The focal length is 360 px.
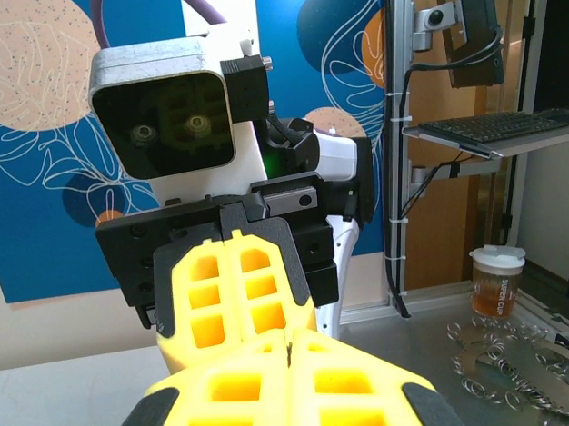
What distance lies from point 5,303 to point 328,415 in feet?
2.799

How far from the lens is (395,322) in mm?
737

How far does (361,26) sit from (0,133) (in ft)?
2.164

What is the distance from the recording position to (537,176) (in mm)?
2290

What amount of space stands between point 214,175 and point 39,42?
615 mm

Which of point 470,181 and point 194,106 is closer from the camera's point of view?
point 194,106

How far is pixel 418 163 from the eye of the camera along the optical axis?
2.389 ft

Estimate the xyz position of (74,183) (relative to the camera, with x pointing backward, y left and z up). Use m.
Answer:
(-0.649, 0.383, 0.053)

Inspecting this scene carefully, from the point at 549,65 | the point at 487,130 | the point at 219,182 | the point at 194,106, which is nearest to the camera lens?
the point at 194,106

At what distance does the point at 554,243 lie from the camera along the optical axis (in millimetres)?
2225

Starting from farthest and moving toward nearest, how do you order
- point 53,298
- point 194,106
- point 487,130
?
point 53,298 > point 487,130 > point 194,106

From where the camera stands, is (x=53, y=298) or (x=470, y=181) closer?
(x=53, y=298)

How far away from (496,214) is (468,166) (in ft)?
1.242

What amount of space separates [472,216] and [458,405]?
634mm

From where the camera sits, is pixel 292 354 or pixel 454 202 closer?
pixel 292 354

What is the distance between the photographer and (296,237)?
0.541 ft

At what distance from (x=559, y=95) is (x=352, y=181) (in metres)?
2.232

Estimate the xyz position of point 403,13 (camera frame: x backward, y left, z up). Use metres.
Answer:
(-0.620, -0.207, 0.349)

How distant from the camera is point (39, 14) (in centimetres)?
57.0

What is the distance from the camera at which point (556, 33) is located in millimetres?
1989

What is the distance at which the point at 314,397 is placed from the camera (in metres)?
0.062

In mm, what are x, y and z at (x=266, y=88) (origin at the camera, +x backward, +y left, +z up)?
(-122, 6, 42)

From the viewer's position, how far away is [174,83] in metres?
0.109
